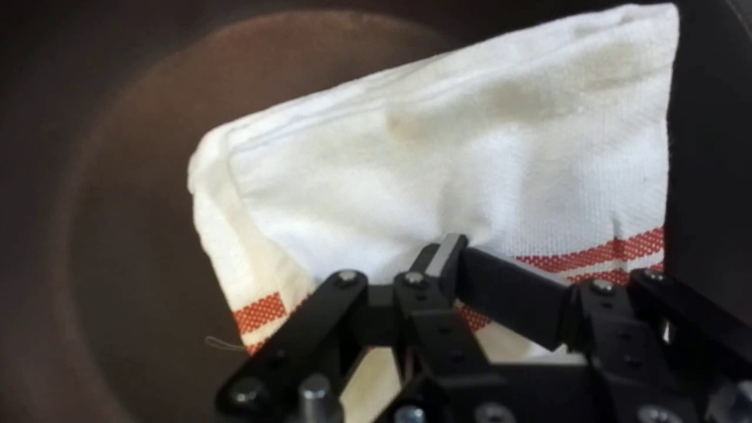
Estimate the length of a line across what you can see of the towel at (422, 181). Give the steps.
True span ≈ 16.8 cm
Edge pixels: (195, 225), (667, 135)
Span in the image = √((667 - 195)² + (225 - 135)²) = 481 px
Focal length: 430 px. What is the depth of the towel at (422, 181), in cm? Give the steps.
Depth = focal length × true span / span in the image = 430 × 16.8 / 481 = 15.0 cm
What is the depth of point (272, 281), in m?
0.157
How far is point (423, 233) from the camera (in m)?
0.156
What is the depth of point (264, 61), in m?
0.164
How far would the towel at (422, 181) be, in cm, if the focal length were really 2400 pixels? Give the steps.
Depth = focal length × true span / span in the image = 2400 × 16.8 / 481 = 83.8 cm
